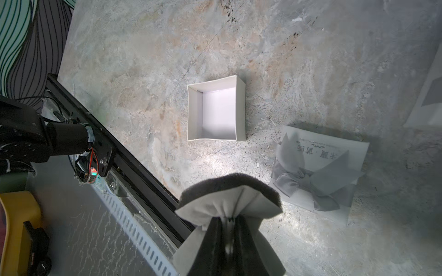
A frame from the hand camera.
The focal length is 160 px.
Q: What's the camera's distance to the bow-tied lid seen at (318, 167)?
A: Its depth is about 14.9 cm.
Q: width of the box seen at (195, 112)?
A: Around 8.4 cm across.
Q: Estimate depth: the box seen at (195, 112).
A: It's 23.1 cm away.
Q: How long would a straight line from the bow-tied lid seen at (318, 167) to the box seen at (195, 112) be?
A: I get 16.8 cm.
